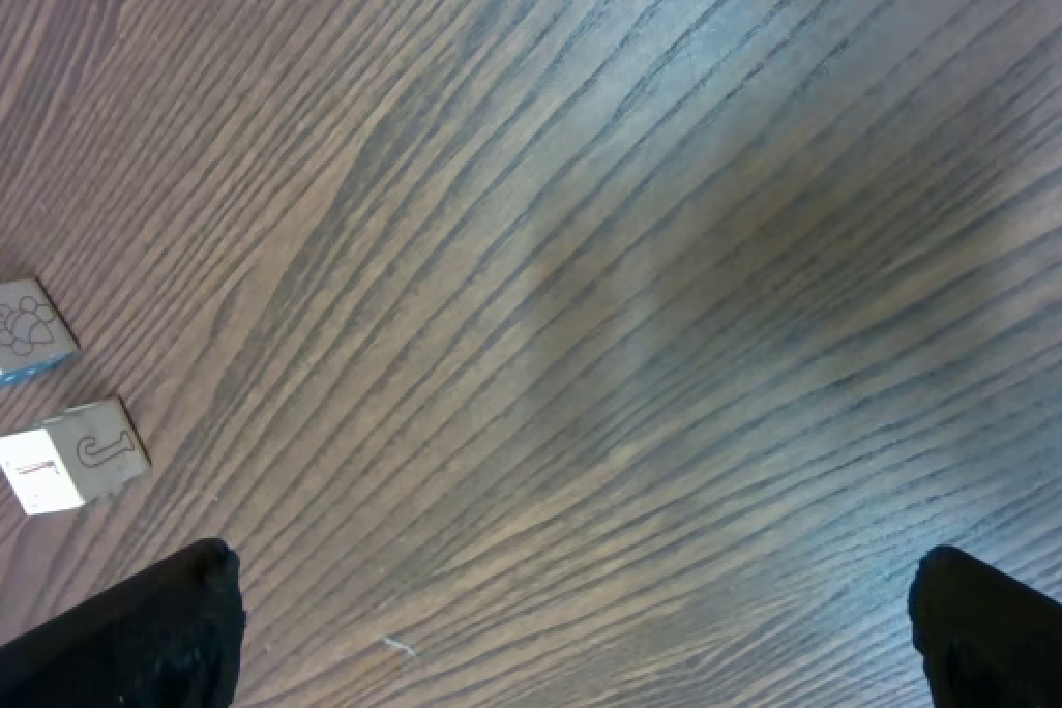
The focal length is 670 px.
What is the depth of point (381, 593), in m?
0.249
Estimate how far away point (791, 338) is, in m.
0.182
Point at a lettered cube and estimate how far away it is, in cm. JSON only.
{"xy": [71, 458], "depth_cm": 23.3}
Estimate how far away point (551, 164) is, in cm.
18.4
